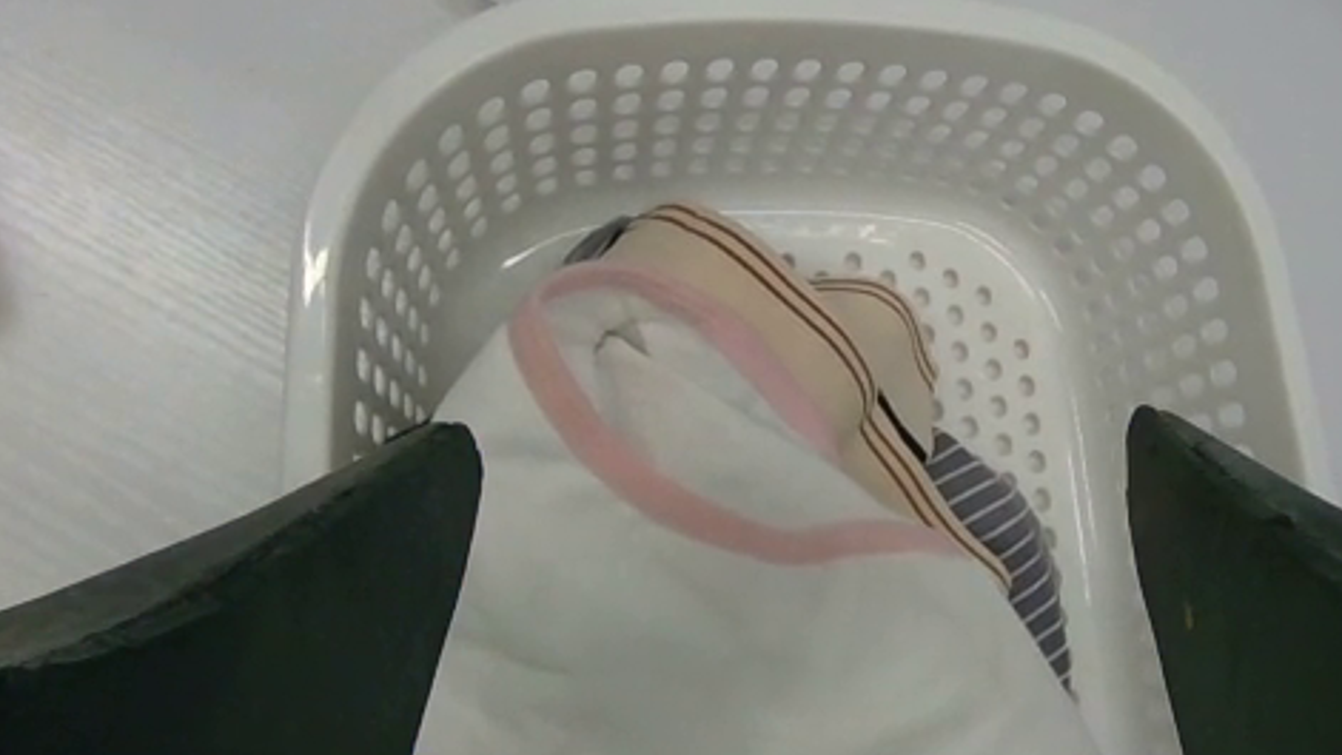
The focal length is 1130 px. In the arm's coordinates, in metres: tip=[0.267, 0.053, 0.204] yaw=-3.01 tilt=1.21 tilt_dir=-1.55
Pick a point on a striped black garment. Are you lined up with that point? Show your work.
Striped black garment: at (981, 497)
Going straight down, the gripper lands at: (705, 519)
Error right in the image ≈ 0.088 m
Error up in the image ≈ 0.017 m
Image right, in the arm's axes = (cos(yaw), sin(yaw)) = (cos(-3.01), sin(-3.01)) = (-0.991, -0.131)
Image up, in the arm's axes = (-sin(yaw), cos(yaw)) = (0.131, -0.991)
Move = error right × image right + error up × image up = 0.088 × (-0.991, -0.131) + 0.017 × (0.131, -0.991) = (-0.085, -0.028) m
Goal = tip + move = (0.267, 0.053) + (-0.085, -0.028) = (0.182, 0.025) m
Length of the move = √((-0.085)² + (-0.028)²) = 0.089 m
Lined up (within 0.02 m)? 0.089 ≥ 0.02, so no
